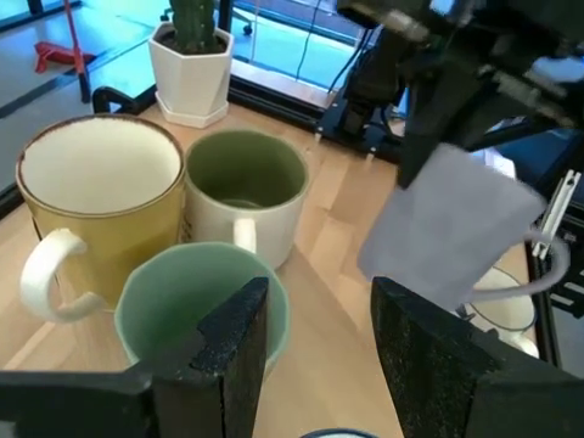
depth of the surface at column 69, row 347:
41.0 cm
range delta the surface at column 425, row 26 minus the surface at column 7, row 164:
-159.0 cm
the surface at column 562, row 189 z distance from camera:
67.5 cm
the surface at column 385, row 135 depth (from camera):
79.2 cm
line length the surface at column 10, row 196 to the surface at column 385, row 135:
64.0 cm
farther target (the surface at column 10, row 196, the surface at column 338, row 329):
The surface at column 10, row 196
